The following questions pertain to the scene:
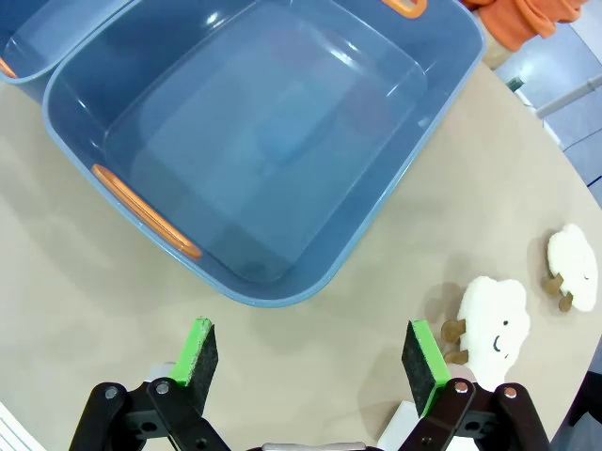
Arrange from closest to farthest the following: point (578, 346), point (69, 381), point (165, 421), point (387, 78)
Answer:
point (165, 421)
point (69, 381)
point (387, 78)
point (578, 346)

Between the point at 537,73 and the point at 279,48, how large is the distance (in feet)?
5.818

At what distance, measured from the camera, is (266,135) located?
25.5 centimetres

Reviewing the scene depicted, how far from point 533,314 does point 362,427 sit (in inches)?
8.16

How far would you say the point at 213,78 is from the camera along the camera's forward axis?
25.4cm

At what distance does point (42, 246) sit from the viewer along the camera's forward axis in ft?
0.726

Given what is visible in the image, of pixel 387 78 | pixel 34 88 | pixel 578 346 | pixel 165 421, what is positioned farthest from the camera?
pixel 578 346

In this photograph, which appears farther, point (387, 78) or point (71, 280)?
point (387, 78)

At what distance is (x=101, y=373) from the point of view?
0.219m

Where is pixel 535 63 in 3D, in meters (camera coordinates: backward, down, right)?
(-1.351, -0.892, 1.237)

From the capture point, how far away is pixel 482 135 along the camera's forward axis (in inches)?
11.76

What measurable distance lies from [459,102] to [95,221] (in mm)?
344

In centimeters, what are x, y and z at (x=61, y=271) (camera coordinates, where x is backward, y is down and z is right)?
(-22.3, 3.1, -18.9)

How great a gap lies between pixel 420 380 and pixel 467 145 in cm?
25.6

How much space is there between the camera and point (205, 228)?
0.236m

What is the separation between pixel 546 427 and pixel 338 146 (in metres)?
0.396

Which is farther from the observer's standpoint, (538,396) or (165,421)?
(538,396)

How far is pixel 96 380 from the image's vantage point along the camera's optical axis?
21.8 centimetres

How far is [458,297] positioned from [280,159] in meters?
0.190

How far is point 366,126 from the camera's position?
0.882ft

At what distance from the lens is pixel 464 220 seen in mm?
283

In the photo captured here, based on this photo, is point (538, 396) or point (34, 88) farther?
point (538, 396)

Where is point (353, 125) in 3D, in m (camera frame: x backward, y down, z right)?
(-0.267, -0.087, 0.042)
